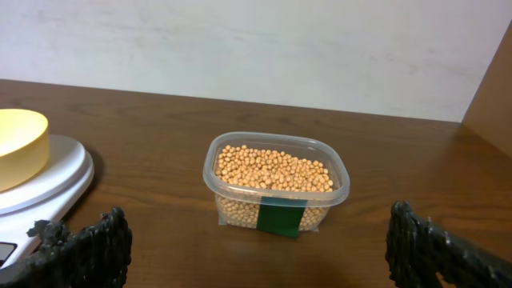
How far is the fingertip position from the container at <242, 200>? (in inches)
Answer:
Around 6.4 in, I'd say.
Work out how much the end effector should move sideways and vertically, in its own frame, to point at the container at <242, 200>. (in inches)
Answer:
Aligning the claw with the container at <242, 200> in the gripper's frame takes 0.4 in to the left and 3.4 in down.
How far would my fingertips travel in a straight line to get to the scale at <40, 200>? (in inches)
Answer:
About 11.1 in from the scale.
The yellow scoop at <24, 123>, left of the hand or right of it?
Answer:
Looks like left.
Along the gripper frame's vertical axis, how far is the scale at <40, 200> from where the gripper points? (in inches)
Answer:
The TCP, moving up or down in the gripper frame to center on the scale at <40, 200>, needs to go 3.7 in down.
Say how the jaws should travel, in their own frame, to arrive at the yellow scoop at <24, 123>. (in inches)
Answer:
You'd move 10.9 in to the left, 1.4 in down and 8.5 in forward.
